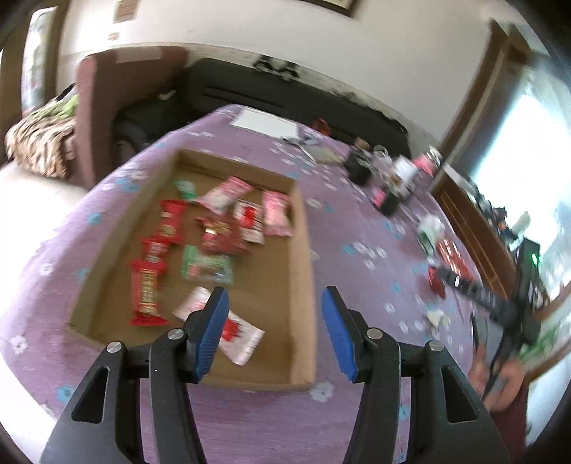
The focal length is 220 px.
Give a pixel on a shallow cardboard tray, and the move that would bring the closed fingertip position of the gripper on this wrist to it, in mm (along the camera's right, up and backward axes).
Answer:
[303, 257], offset (33, 9, -119)

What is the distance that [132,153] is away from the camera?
1064mm

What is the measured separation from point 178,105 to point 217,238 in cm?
146.3

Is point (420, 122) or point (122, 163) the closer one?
point (122, 163)

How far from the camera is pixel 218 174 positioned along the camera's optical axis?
0.339m

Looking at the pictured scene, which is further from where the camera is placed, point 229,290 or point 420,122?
point 420,122

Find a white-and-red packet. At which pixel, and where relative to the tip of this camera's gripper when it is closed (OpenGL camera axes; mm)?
(236,336), offset (-33, -52, -43)

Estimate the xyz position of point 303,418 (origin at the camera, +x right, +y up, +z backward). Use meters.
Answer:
(0.026, -0.167, -0.148)

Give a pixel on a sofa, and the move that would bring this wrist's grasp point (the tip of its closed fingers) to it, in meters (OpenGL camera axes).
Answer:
(286, 96), offset (0.074, 0.993, -1.190)

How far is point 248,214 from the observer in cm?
29.2

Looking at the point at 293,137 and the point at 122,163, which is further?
the point at 122,163

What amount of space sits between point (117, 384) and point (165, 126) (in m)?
1.397

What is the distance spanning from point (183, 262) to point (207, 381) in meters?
0.130

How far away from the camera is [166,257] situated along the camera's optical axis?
21.6cm

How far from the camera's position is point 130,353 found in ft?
0.209

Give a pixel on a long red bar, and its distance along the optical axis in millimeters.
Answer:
(147, 293), 166 millimeters

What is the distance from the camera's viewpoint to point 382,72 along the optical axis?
1.247m

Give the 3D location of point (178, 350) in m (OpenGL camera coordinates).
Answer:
(-0.035, -0.042, -0.066)

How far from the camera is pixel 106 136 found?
0.937 meters

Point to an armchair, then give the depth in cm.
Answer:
(107, 107), 80.9 cm

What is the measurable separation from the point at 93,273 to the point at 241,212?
7.80 inches

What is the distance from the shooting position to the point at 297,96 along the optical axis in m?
1.322
